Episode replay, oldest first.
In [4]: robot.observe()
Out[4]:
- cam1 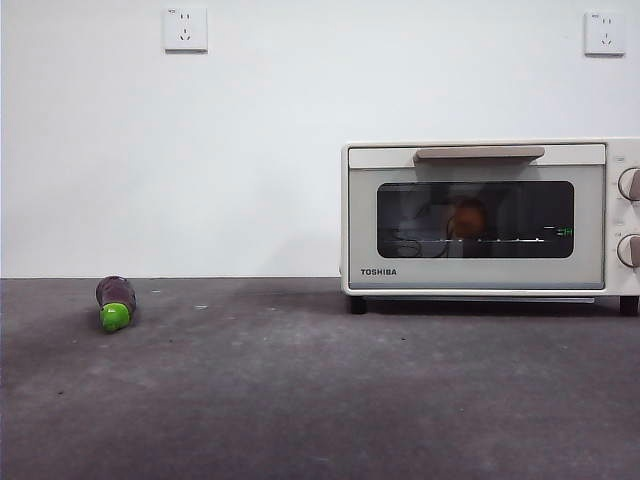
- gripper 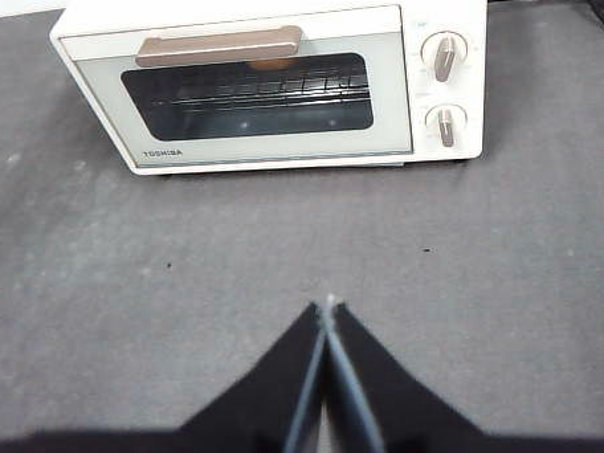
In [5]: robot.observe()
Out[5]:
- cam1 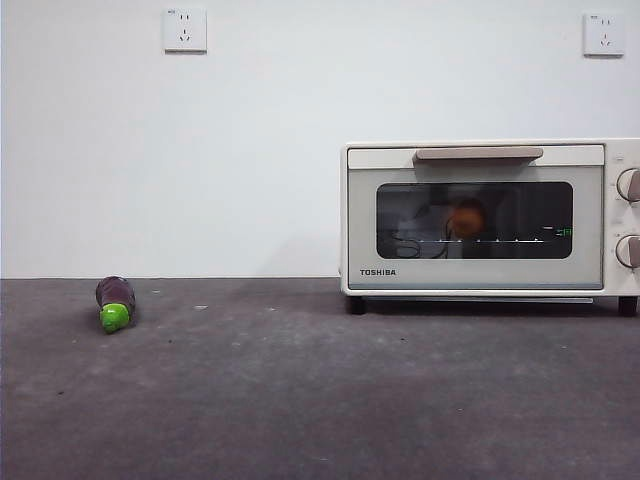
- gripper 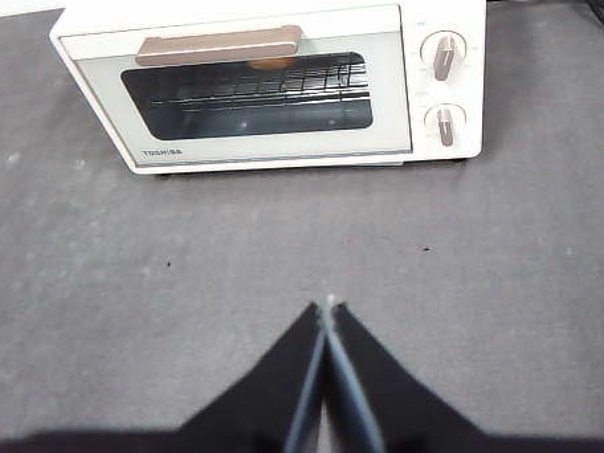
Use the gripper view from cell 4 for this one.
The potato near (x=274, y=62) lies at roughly 20.2 inches from the camera.
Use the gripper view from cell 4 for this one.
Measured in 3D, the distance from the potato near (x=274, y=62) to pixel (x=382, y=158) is 5.6 inches.
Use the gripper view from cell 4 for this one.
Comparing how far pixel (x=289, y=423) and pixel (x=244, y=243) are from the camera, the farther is pixel (x=244, y=243).
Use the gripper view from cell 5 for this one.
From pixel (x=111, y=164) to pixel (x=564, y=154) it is 19.2 inches.
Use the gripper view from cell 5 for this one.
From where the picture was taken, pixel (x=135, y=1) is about 19.9 inches away.
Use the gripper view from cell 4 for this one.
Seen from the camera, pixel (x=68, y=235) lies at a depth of 24.8 inches.
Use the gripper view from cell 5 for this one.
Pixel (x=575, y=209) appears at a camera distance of 21.1 inches.
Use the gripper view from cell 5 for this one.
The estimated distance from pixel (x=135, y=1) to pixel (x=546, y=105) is 16.6 inches.
